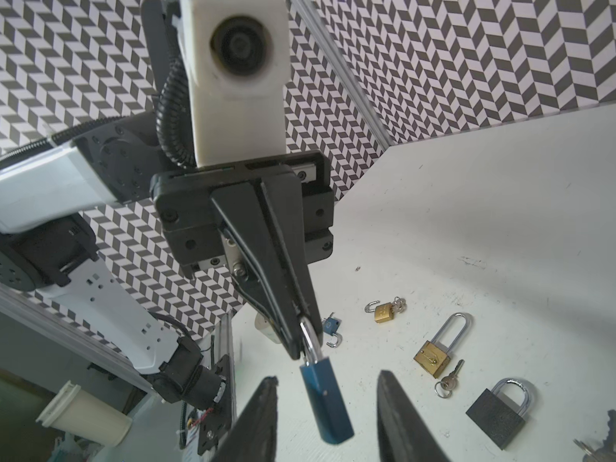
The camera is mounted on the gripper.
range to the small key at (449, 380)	24 cm.
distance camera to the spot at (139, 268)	73 cm.
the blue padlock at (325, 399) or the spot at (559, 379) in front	The blue padlock at (325, 399).
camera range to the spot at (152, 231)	73 cm.
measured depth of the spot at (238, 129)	14 cm.
